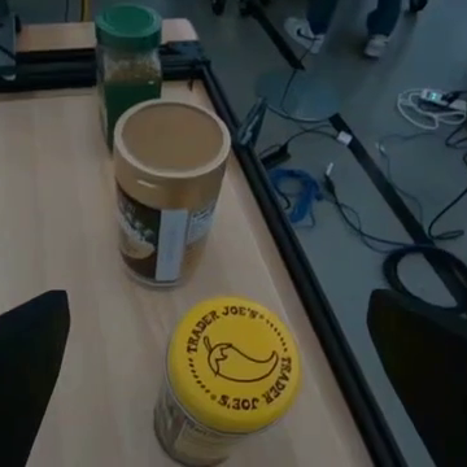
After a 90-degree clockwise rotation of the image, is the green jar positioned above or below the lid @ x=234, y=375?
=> Above
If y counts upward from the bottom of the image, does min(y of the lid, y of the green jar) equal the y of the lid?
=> Yes
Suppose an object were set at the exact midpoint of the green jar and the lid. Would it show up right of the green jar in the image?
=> Yes
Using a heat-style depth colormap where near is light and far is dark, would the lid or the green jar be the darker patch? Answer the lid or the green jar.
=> The green jar
